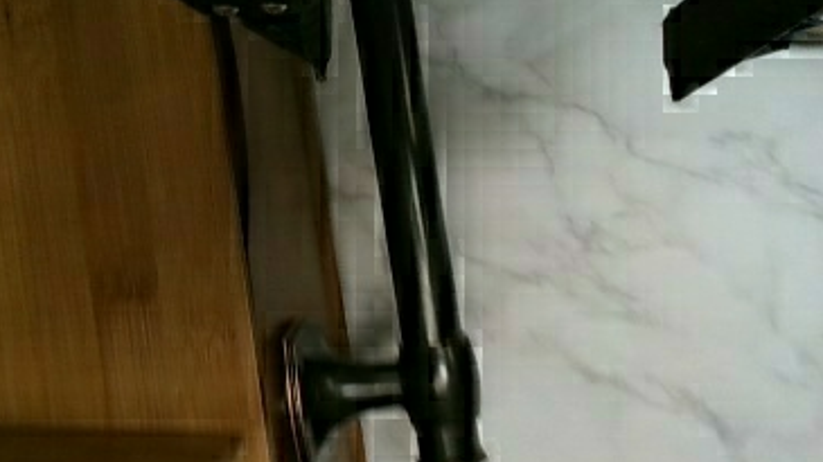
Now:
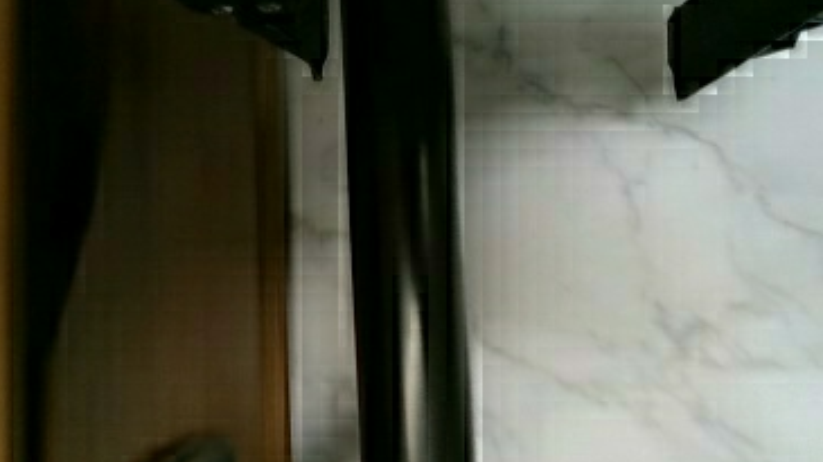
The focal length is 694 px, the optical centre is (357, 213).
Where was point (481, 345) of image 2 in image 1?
[462, 257]
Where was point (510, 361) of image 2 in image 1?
[480, 265]
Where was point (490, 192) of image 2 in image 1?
[457, 158]
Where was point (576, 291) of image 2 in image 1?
[517, 216]
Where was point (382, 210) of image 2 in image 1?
[392, 178]
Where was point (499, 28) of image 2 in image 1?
[452, 49]
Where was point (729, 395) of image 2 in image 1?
[616, 270]
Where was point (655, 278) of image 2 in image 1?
[565, 202]
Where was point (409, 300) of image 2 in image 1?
[411, 224]
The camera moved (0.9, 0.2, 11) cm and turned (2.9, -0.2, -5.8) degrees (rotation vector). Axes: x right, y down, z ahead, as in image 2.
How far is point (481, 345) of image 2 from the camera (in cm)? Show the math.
In image 1: (462, 257)
Lens distortion: small
With the camera's turn undone = (462, 257) rotated by (-2.9, 0.2, 5.8) degrees = (458, 303)
Disparity in y = 303 - 345 = -42 px
Pixels from centre = 303 - 213 = 90 px
Depth = (focal length * move down - pixels from centre * move ahead) / disparity = (694 * 0.2 - 90 * 11) / (-42) = (138.8 - 990) / (-42) = -851.2 / (-42) = 20.3 cm
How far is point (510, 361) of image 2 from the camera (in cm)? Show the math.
In image 1: (480, 265)
Lens distortion: small
With the camera's turn undone = (480, 265) rotated by (-2.9, 0.2, 5.8) degrees = (475, 313)
Disparity in y = 313 - 361 = -48 px
Pixels from centre = 313 - 213 = 100 px
Depth = (focal length * move down - pixels from centre * move ahead) / disparity = (694 * 0.2 - 100 * 11) / (-48) = (138.8 - 1100) / (-48) = -961.2 / (-48) = 20.0 cm
